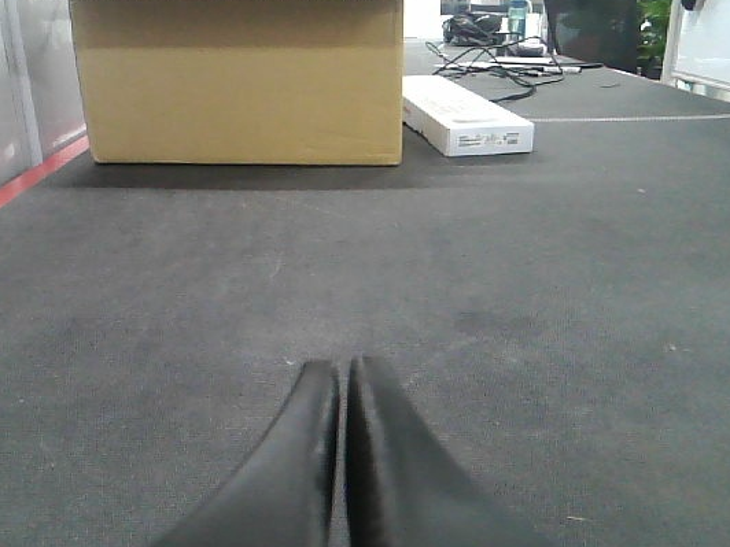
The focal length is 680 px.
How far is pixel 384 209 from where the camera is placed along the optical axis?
79.5 centimetres

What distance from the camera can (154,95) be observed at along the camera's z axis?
922 millimetres

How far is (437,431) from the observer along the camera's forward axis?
406 millimetres

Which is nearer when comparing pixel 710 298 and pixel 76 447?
pixel 76 447

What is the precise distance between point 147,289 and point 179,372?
145 mm

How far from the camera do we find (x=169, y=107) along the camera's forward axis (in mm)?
930

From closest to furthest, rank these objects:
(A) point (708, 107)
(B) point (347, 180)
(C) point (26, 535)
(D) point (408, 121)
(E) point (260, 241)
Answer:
(C) point (26, 535) → (E) point (260, 241) → (B) point (347, 180) → (D) point (408, 121) → (A) point (708, 107)

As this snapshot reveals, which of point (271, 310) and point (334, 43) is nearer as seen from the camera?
point (271, 310)

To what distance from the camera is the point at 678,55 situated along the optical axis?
5.686 ft

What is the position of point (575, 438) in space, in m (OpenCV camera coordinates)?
(0.122, 0.095, 0.404)

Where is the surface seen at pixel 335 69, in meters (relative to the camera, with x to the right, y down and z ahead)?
(-0.039, -0.279, 0.907)

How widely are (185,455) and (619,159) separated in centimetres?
83.0

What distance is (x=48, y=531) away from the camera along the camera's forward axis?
1.100ft

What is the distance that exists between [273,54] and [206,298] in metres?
0.453

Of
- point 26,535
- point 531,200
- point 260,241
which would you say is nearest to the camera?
point 26,535

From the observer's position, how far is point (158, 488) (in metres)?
0.362

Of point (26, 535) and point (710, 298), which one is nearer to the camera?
point (26, 535)

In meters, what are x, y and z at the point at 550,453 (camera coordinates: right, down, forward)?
(0.104, 0.101, 0.391)

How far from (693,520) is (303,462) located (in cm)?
32.7

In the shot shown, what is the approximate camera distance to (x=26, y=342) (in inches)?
19.77

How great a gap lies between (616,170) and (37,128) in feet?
2.845

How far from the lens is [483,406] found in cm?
43.1

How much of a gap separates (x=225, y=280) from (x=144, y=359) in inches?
5.48
